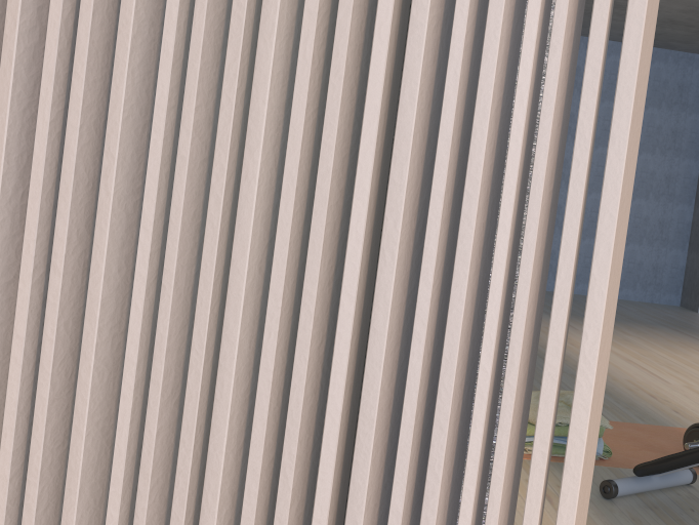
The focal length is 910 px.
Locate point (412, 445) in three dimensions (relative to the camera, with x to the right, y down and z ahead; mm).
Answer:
(52, 150, 751)

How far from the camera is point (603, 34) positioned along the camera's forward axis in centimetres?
72

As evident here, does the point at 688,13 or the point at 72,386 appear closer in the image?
the point at 72,386

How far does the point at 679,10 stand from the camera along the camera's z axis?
765 cm

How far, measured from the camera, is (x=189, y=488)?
0.74m

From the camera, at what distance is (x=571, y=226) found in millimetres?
739

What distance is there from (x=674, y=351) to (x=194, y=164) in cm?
648

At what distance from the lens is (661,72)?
9.60m

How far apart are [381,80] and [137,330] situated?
0.27 meters

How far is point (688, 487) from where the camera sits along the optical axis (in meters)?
3.39

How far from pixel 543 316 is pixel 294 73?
718cm

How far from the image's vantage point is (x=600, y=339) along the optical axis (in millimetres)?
749

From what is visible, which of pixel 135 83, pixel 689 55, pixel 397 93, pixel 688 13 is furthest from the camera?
pixel 689 55

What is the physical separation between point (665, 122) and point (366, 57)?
9.65m

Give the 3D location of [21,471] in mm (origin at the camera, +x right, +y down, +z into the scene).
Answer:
(-256, 163, 739)

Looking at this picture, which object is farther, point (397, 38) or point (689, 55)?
point (689, 55)

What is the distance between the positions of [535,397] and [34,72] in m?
3.32

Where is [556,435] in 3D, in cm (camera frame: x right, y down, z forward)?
(81, 67, 354)

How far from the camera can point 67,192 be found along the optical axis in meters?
0.71

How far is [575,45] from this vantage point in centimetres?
76

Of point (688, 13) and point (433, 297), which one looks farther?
point (688, 13)

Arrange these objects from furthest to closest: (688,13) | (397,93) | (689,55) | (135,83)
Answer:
(689,55) > (688,13) > (397,93) > (135,83)

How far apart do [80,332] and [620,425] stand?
3834 mm
